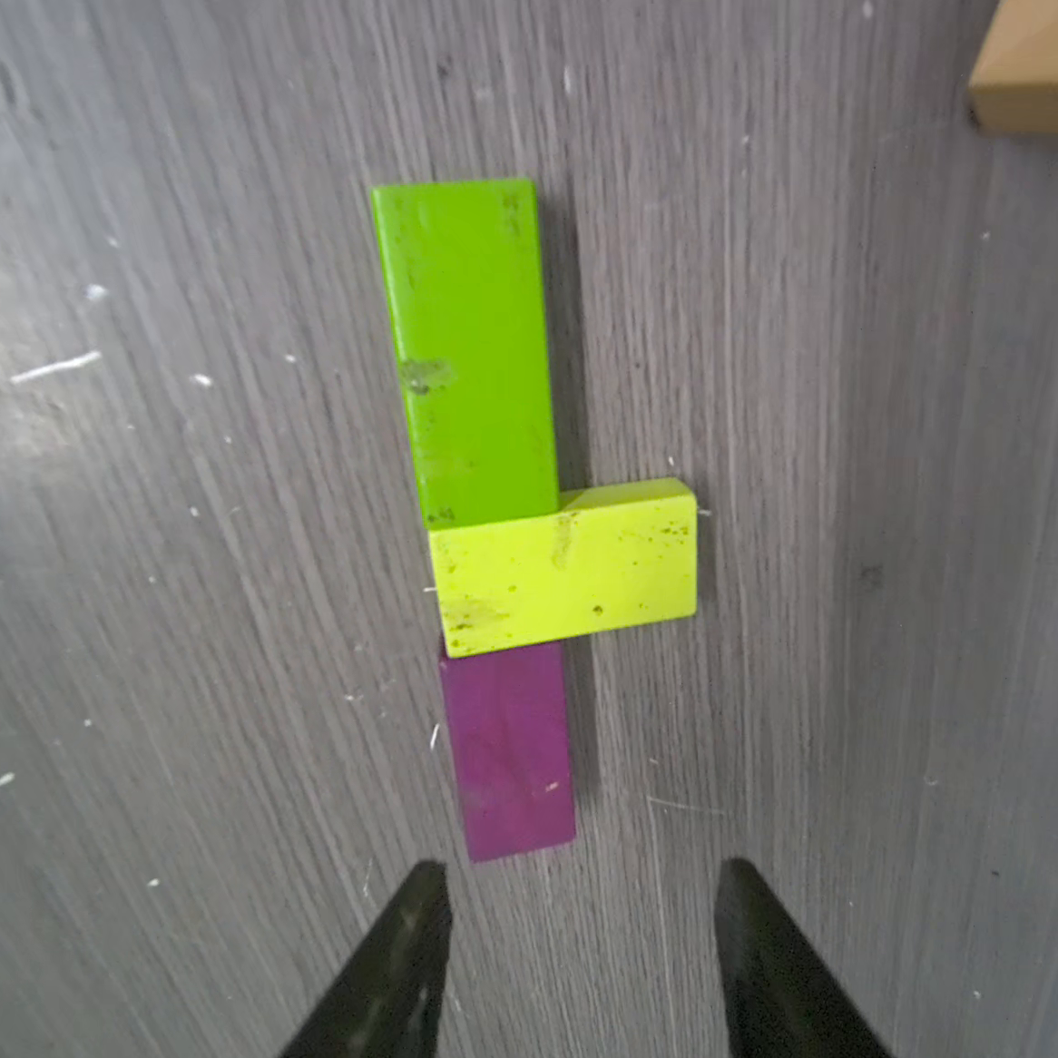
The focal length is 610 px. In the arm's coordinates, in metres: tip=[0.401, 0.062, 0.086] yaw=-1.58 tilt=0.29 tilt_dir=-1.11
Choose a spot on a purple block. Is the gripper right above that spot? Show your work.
Purple block: pixel (508, 751)
Spot straight below the gripper: (541, 686)
Gap right in the picture ≈ -0.009 m
Gap up in the picture ≈ -0.015 m
Picture right, in the arm's axes = (cos(yaw), sin(yaw)) = (cos(-1.58), sin(-1.58)) = (-0.009, -1.000)
Picture up, in the arm's axes = (-sin(yaw), cos(yaw)) = (1.000, -0.009)
Move = gap right × picture right + gap up × picture up = -0.009 × (-0.009, -1.000) + (-0.015) × (1.000, -0.009) = (-0.015, 0.009) m
Target = tip + move = (0.401, 0.062) + (-0.015, 0.009) = (0.386, 0.071) m
Distance to move = √((-0.015)² + 0.009²) = 0.017 m
Lined up (within 0.02 m)? 0.017 < 0.02, so yes
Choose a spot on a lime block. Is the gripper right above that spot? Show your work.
Lime block: pixel (564, 567)
Spot straight below the gripper: (541, 686)
Gap right in the picture ≈ 0.006 m
Gap up in the picture ≈ 0.030 m
Picture right, in the arm's axes = (cos(yaw), sin(yaw)) = (cos(-1.58), sin(-1.58)) = (-0.009, -1.000)
Picture up, in the arm's axes = (-sin(yaw), cos(yaw)) = (1.000, -0.009)
Move = gap right × picture right + gap up × picture up = 0.006 × (-0.009, -1.000) + 0.030 × (1.000, -0.009) = (0.030, -0.006) m
Target = tip + move = (0.401, 0.062) + (0.030, -0.006) = (0.431, 0.056) m
Distance to move = √(0.030² + (-0.006)²) = 0.031 m
Lined up (within 0.02 m)? 0.031 ≥ 0.02, so no
